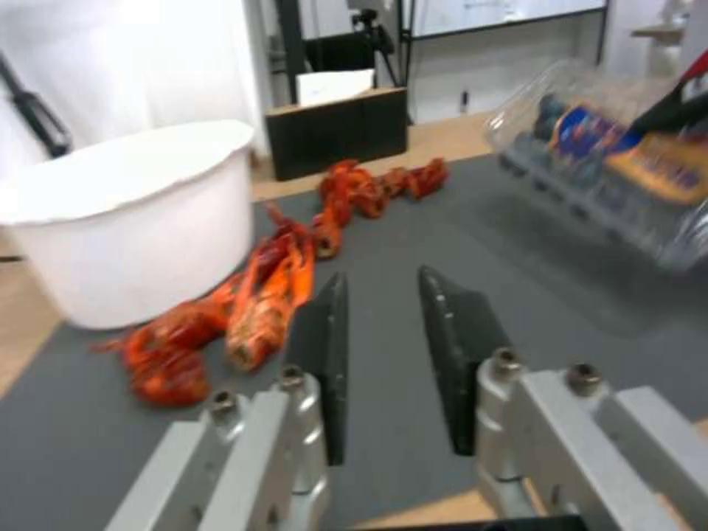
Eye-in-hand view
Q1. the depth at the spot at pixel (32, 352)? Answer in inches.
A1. about 11.9 inches

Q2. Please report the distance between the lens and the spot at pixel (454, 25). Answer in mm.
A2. about 2474 millimetres

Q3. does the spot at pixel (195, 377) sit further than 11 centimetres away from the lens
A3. yes

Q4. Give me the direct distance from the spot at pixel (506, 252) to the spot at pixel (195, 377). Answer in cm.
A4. about 27.0 centimetres

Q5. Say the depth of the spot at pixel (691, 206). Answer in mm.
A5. about 230 millimetres

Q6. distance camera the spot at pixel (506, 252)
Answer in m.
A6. about 0.329 metres

